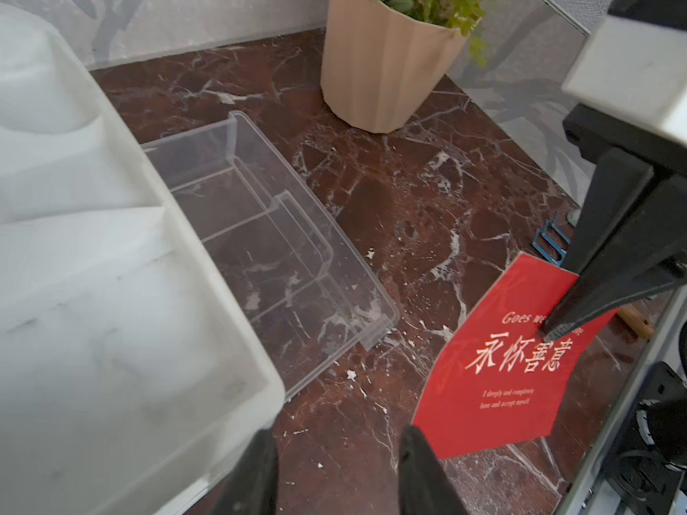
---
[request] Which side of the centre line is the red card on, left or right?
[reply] right
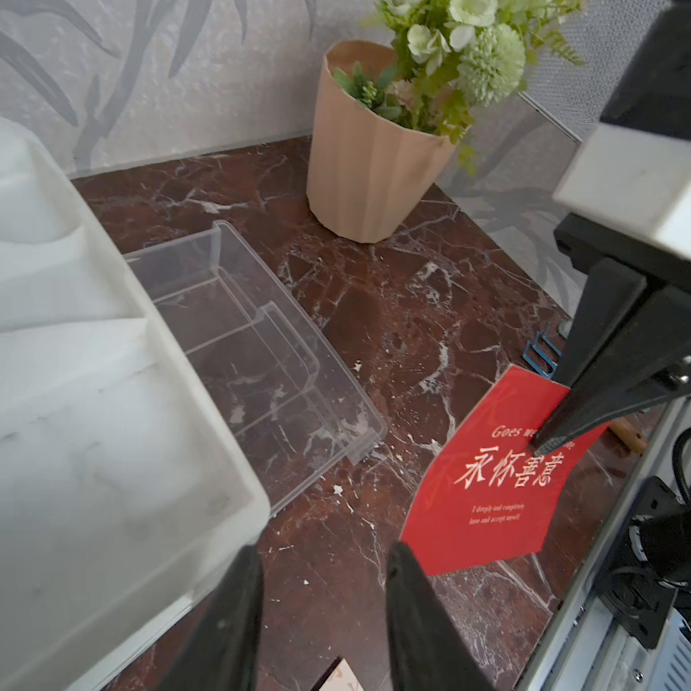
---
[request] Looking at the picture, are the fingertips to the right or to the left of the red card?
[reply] left
